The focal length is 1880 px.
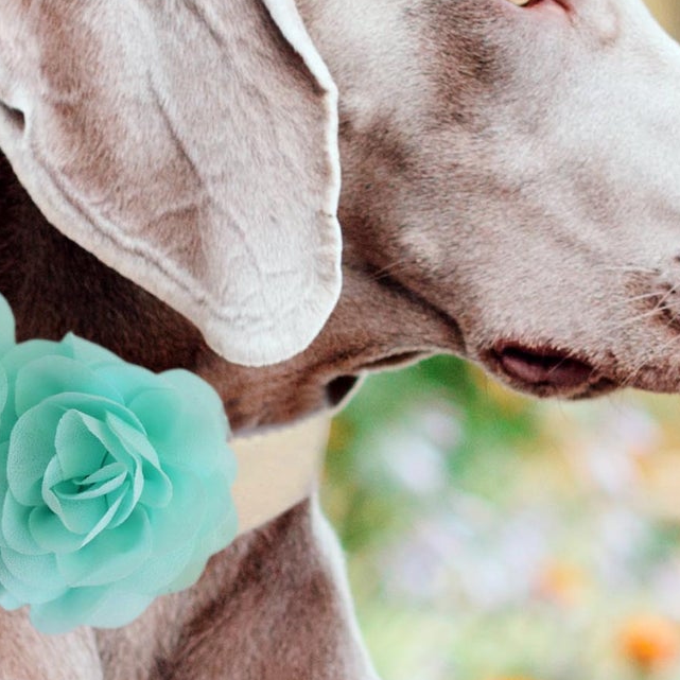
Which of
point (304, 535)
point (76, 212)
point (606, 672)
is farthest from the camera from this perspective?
point (606, 672)

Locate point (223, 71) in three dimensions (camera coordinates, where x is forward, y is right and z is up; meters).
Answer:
(1.64, -0.10, 0.23)

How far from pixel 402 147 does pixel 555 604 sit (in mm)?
1998

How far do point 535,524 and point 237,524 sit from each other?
2.41 m

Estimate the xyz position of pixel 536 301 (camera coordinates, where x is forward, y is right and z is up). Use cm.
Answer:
(179, 19, 4)

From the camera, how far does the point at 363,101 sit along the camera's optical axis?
5.75 feet

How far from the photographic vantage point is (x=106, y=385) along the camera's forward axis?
1.65m

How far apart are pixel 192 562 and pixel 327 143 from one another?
39 centimetres

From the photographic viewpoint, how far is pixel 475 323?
5.91ft

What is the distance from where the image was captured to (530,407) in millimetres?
4365

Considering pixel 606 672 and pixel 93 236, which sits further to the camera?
pixel 606 672

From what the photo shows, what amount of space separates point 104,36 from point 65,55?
0.04 m

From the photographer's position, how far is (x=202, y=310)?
1.62m

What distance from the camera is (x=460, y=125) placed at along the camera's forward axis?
1.77 metres

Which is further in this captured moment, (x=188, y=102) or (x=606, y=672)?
(x=606, y=672)

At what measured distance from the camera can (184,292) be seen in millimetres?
1625

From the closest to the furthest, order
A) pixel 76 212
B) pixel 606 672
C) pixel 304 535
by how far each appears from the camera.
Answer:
1. pixel 76 212
2. pixel 304 535
3. pixel 606 672

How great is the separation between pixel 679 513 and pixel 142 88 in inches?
121

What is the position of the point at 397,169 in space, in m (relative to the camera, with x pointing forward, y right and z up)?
(1.77, 0.05, 0.16)

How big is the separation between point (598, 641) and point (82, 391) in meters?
2.18

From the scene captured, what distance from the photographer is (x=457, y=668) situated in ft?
11.3

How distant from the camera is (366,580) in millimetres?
3672
